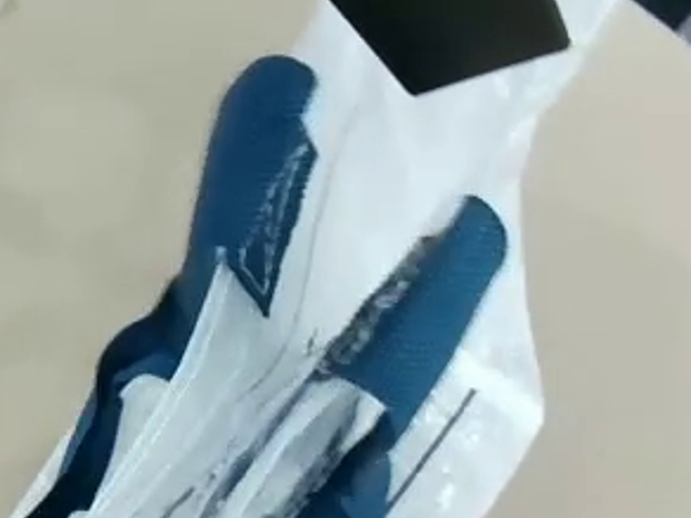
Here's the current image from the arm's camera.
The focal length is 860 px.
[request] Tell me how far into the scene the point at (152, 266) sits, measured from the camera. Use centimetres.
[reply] 38.0 centimetres.
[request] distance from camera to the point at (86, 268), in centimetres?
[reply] 37.7 centimetres.
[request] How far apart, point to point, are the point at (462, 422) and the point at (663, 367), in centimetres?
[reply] 10.0 centimetres.
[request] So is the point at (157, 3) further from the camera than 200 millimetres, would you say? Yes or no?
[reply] Yes.
